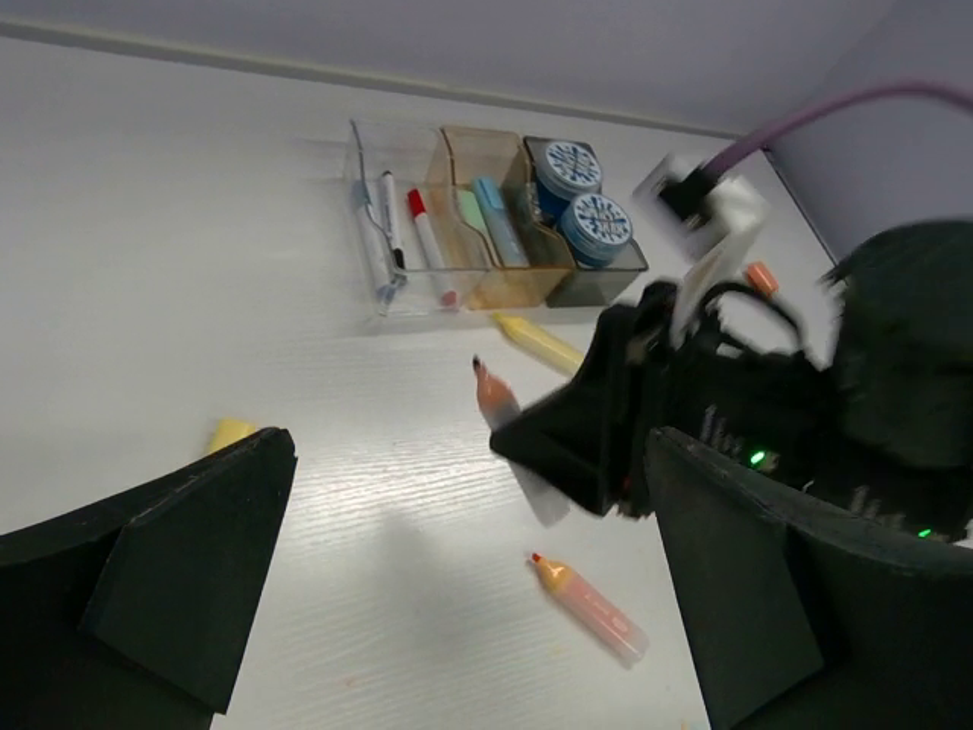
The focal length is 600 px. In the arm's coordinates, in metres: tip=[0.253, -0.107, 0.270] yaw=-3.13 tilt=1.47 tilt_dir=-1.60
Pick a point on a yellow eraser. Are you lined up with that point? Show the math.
Yellow eraser: at (231, 426)
Spot straight below the gripper: (322, 622)
Offset right in the image ≈ -0.076 m
Offset up in the image ≈ 0.110 m
Image right, in the arm's axes = (cos(yaw), sin(yaw)) = (cos(-3.13), sin(-3.13)) = (-1.000, -0.012)
Image up, in the arm's axes = (-sin(yaw), cos(yaw)) = (0.012, -1.000)
Move = offset right × image right + offset up × image up = -0.076 × (-1.000, -0.012) + 0.110 × (0.012, -1.000) = (0.077, -0.109) m
New position = tip + move = (0.253, -0.107) + (0.077, -0.109) = (0.330, -0.216) m
Distance to move = √(0.077² + (-0.109)²) = 0.133 m
Lined up (within 0.02 m)? 0.133 ≥ 0.02, so no
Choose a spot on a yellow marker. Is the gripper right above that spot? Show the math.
Yellow marker: at (552, 350)
Spot straight below the gripper: (322, 622)
Offset right in the image ≈ 0.162 m
Offset up in the image ≈ 0.231 m
Image right, in the arm's axes = (cos(yaw), sin(yaw)) = (cos(-3.13), sin(-3.13)) = (-1.000, -0.012)
Image up, in the arm's axes = (-sin(yaw), cos(yaw)) = (0.012, -1.000)
Move = offset right × image right + offset up × image up = 0.162 × (-1.000, -0.012) + 0.231 × (0.012, -1.000) = (-0.159, -0.233) m
New position = tip + move = (0.253, -0.107) + (-0.159, -0.233) = (0.094, -0.340) m
Distance to move = √((-0.159)² + (-0.233)²) = 0.282 m
Lined up (within 0.02 m)? 0.282 ≥ 0.02, so no
